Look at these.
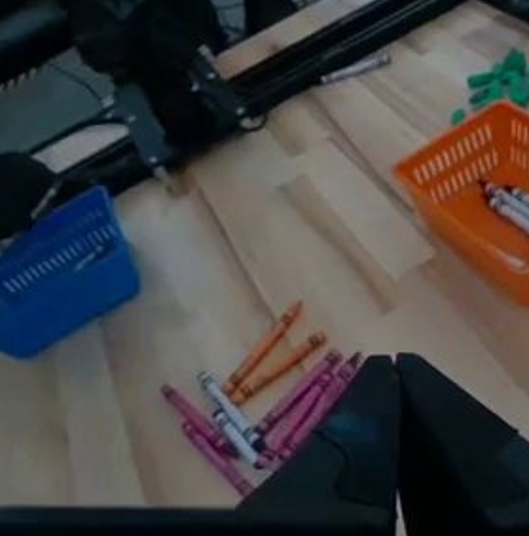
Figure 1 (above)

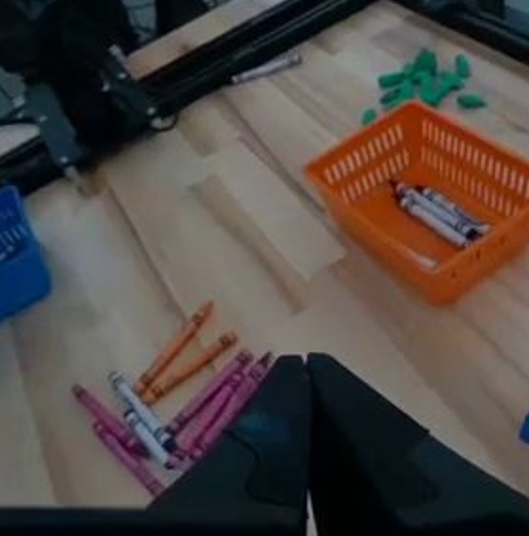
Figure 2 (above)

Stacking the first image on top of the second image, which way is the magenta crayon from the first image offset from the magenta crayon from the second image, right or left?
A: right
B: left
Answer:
A: right
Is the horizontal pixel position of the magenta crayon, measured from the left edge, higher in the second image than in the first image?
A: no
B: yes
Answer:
A: no
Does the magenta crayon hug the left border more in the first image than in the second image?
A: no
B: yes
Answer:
A: no
